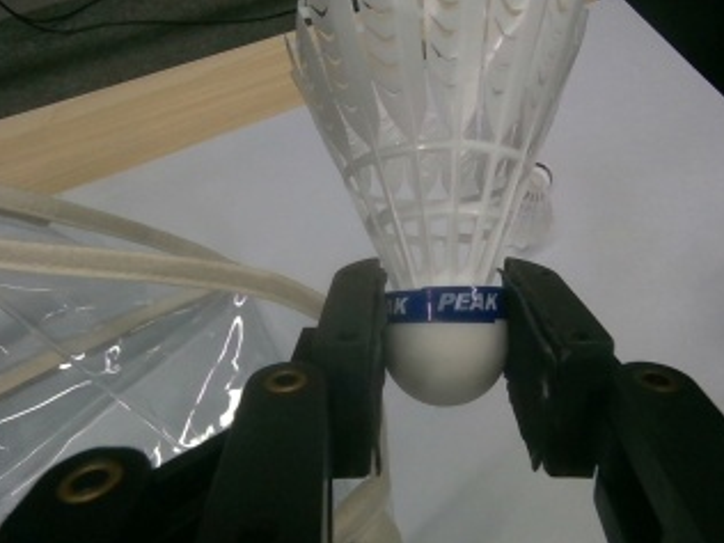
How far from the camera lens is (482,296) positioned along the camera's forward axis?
91mm

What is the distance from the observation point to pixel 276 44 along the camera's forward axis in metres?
0.477

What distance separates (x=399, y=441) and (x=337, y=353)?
10.48 inches

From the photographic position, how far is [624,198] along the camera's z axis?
16.73 inches

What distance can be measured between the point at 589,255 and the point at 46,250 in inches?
14.59

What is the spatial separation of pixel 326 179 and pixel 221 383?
174mm

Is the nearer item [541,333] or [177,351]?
[541,333]

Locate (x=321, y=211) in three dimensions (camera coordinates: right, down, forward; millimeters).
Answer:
(-30, -46, 386)

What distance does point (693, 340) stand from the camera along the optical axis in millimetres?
374

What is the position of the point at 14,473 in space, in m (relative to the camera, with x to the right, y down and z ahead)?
(-0.195, 0.114, 0.293)

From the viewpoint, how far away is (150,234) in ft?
0.856

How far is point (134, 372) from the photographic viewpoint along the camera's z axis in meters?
0.319

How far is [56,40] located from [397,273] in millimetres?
1529

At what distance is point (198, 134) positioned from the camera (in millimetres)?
424

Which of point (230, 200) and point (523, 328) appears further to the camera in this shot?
point (230, 200)

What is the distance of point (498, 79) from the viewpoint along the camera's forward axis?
8.3 cm
